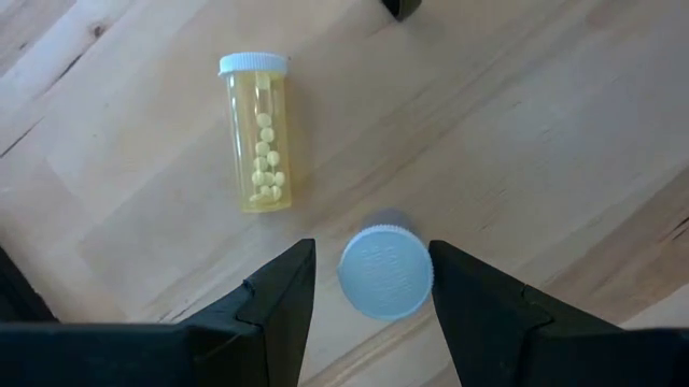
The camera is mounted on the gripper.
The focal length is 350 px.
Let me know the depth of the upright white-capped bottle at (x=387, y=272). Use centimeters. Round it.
10 centimeters
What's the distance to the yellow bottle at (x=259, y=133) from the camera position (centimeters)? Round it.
16 centimeters
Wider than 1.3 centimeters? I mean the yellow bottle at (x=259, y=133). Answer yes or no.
yes
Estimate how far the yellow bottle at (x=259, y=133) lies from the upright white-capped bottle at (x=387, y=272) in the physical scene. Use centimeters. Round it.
9 centimeters
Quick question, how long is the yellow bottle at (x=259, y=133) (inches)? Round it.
3 inches
